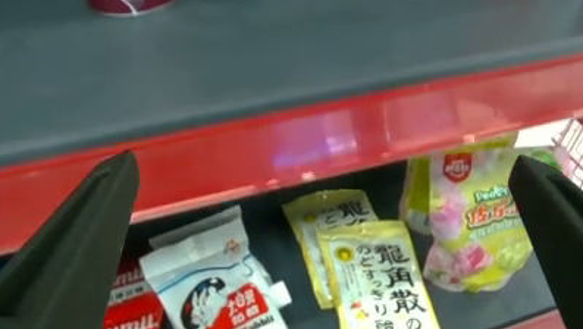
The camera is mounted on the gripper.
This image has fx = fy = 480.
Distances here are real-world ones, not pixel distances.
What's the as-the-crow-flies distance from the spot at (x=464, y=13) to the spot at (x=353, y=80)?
11.8 cm

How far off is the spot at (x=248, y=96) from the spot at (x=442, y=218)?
40.2 cm

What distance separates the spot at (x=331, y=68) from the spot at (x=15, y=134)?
16.9 cm

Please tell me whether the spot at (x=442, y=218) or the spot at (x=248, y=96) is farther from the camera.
The spot at (x=442, y=218)

